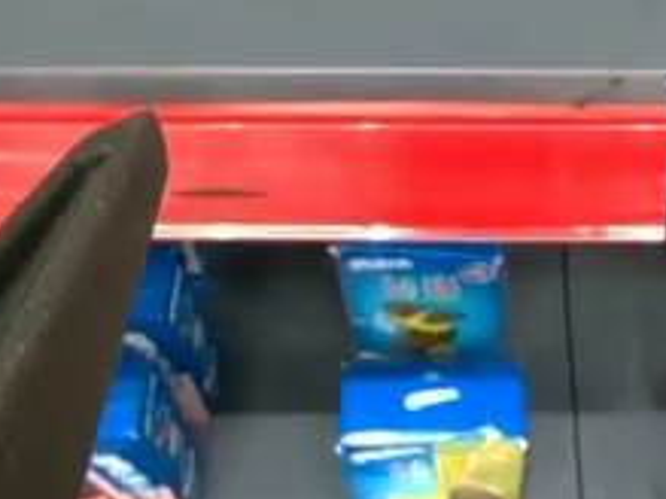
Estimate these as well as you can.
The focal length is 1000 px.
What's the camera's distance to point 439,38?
Approx. 26.9 centimeters

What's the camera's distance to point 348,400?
Approx. 51.5 centimeters

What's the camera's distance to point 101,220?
Approx. 10.7 centimeters

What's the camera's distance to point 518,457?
Approx. 52.0 centimeters

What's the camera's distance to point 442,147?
Approx. 26.1 centimeters

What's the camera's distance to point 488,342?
Approx. 62.0 centimeters

